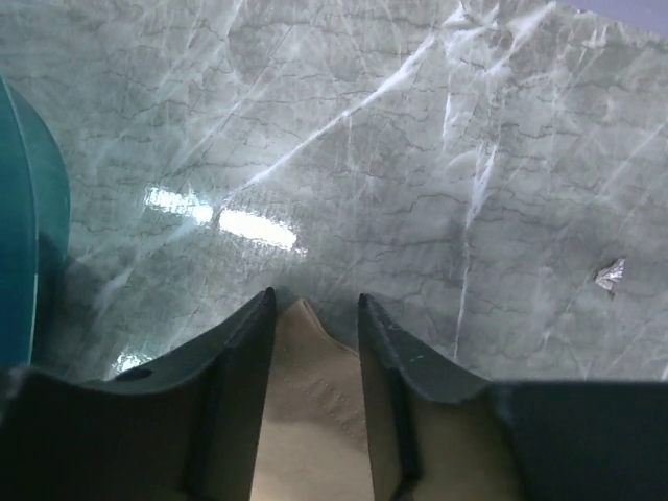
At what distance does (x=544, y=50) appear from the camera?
15.0 cm

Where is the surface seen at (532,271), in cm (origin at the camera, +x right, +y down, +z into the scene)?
(7.6, 0.7, 15.4)

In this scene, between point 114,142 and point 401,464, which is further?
point 114,142

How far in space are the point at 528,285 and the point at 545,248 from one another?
1.5 cm

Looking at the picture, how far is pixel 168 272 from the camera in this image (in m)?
0.153

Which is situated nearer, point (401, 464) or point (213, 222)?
point (401, 464)

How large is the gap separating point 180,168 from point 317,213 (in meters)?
0.054

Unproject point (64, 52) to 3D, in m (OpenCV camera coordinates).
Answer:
(-0.099, -0.074, 0.150)

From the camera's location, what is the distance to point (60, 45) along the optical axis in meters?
0.149

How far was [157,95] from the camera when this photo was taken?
15.0cm

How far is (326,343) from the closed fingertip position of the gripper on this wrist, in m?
0.018

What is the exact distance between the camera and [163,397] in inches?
2.14

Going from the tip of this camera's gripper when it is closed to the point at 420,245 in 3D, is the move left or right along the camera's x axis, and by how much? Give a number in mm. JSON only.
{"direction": "right", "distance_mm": 39}

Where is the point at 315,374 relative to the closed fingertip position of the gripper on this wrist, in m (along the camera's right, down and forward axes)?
(0.000, 0.028, 0.006)

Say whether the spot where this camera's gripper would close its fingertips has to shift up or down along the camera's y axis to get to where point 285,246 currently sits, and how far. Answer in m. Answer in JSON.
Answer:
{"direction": "up", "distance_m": 0.020}

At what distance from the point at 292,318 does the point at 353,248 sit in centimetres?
3.5

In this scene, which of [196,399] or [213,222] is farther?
[213,222]

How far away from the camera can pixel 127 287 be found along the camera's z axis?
0.153 m

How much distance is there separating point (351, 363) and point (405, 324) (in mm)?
25

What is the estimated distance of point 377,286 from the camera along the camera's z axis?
154mm

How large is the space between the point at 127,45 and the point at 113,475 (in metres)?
0.153

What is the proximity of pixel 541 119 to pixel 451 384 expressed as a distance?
0.404 ft

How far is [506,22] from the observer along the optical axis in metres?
0.150

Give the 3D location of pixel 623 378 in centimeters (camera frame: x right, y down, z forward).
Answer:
(11.2, 4.8, 15.6)

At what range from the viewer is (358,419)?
15.5cm
